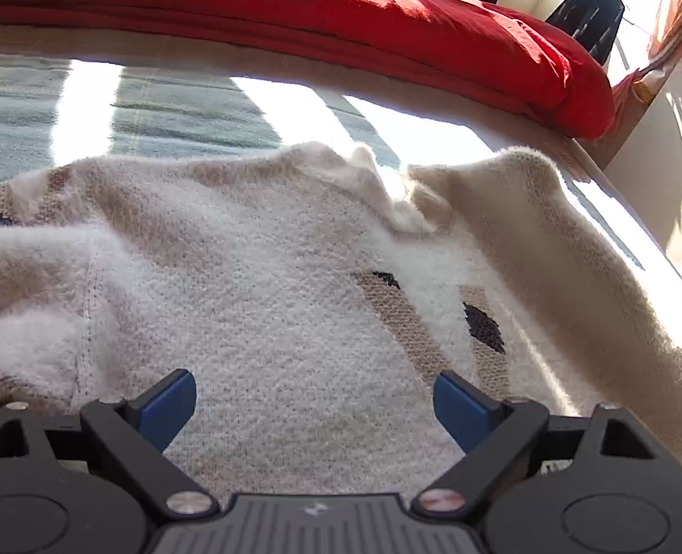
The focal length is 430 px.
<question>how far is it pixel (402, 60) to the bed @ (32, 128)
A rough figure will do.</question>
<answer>Approximately 533 millimetres</answer>
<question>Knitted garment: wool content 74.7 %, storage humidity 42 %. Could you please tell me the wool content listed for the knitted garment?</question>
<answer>The listed wool content of the knitted garment is 74.7 %.</answer>
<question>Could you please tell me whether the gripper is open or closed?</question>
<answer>The gripper is open.</answer>
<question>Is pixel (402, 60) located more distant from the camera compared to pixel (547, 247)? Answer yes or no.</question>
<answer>Yes</answer>
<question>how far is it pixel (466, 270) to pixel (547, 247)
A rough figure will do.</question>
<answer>Approximately 67 millimetres</answer>
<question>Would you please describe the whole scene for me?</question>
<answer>A fuzzy, pale knitted garment with tan and dark patches is spread out in front of an open gripper with blue pads. It lies on a pale bluish-green fabric surface crossed by bright patches of sunlight. Behind it is a bulky red fabric item, with a black object in the background at the upper right.</answer>
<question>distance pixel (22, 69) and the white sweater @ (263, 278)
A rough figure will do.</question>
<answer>Approximately 360 millimetres</answer>
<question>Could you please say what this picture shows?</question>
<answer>The picture shows a gripper in front of a fuzzy, light-coloured knitted garment on a sunlit fabric surface, with a red fabric item behind it.</answer>
